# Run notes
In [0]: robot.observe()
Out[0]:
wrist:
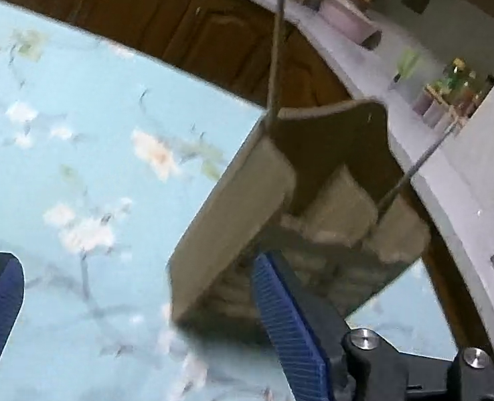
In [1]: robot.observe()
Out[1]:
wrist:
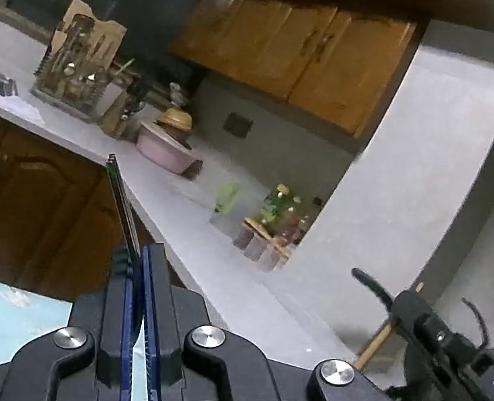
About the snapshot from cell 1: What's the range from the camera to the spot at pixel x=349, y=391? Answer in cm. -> 7.1 centimetres
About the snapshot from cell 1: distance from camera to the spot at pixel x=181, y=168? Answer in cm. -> 152.3 centimetres
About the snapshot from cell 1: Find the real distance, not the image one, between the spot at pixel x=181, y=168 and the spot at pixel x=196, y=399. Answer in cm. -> 147.9 centimetres
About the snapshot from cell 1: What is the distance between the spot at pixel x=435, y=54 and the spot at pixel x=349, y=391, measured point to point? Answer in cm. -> 119.4 centimetres
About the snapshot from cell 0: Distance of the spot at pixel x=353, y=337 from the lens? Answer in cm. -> 8.5 centimetres
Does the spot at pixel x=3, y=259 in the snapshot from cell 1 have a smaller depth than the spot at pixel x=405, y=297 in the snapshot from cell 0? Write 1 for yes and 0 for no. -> 0
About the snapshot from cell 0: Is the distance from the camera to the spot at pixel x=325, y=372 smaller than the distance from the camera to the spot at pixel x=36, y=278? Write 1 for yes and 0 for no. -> 1
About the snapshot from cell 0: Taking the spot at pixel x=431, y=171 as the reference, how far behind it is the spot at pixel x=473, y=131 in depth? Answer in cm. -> 24.3 centimetres
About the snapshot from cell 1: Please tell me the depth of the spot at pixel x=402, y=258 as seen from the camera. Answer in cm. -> 100.0 centimetres
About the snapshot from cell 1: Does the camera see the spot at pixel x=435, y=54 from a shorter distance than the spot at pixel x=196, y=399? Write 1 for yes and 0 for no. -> 0
